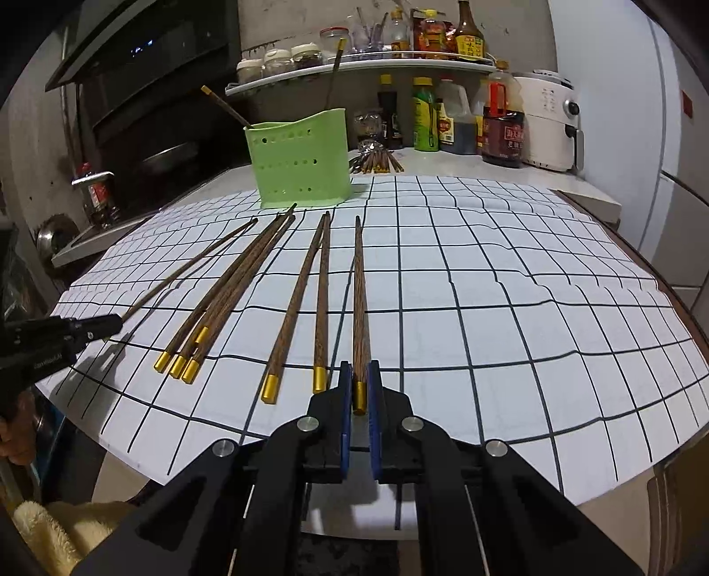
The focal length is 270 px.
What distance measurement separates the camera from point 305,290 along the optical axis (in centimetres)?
21.3

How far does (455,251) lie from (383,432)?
201 mm

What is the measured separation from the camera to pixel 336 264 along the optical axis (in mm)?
237

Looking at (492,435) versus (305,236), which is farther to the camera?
(305,236)

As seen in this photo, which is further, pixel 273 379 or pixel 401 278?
pixel 401 278

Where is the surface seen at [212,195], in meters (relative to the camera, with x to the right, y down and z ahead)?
(-0.360, -0.266, 0.568)

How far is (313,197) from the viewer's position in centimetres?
36.2

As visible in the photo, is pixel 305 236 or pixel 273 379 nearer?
pixel 273 379

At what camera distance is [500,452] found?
0.207 ft

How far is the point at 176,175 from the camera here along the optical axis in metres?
0.66

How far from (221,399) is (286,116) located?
0.92 meters

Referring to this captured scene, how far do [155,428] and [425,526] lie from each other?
0.16 meters

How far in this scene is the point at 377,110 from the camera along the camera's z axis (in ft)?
2.22

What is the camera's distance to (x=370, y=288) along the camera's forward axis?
0.679 feet

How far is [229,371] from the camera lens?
0.508 ft

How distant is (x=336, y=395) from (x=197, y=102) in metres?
1.11

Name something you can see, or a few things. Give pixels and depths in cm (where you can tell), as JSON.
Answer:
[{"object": "white appliance", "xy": [550, 129], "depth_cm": 48.5}, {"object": "green utensil holder", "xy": [301, 163], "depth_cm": 33.3}, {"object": "yellow towel", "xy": [58, 532]}]

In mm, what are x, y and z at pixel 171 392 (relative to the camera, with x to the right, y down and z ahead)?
(-123, 59, 142)
